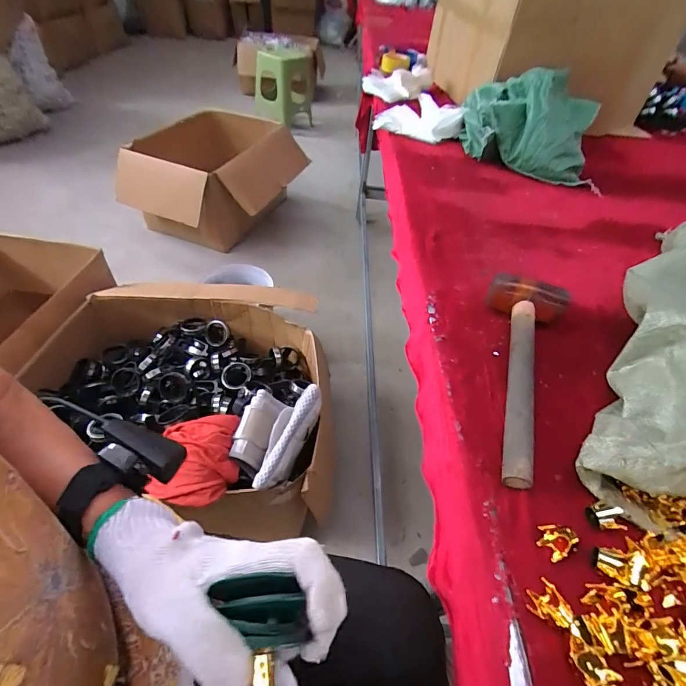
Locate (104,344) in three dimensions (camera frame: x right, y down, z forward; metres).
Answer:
(-0.685, 0.004, 1.084)

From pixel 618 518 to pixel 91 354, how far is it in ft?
4.024

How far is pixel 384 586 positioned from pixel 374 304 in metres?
1.680

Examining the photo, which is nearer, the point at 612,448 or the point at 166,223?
the point at 612,448

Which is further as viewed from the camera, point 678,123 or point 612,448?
point 678,123

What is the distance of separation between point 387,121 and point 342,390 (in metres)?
0.911

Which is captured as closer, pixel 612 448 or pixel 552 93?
pixel 612 448

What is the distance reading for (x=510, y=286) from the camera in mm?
548

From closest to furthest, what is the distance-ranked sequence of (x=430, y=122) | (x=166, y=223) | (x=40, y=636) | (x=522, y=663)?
(x=40, y=636) → (x=522, y=663) → (x=430, y=122) → (x=166, y=223)

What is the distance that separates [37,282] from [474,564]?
5.011 feet

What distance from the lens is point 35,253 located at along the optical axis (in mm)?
1202

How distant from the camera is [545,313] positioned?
1.817ft

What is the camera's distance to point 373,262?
84.84 inches

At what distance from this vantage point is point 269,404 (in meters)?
0.795

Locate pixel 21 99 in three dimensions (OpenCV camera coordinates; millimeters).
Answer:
(-1718, -1300, 2013)

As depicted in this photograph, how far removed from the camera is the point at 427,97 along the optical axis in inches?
43.77

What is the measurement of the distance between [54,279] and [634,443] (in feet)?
5.112

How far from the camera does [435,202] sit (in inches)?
32.37

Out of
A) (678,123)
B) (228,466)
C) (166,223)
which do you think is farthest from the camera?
(166,223)

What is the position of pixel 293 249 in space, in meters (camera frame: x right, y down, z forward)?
(-0.264, -0.495, 2.003)

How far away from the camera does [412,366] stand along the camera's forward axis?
0.604m

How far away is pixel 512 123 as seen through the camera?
91.2 centimetres

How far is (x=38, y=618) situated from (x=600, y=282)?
0.814 meters
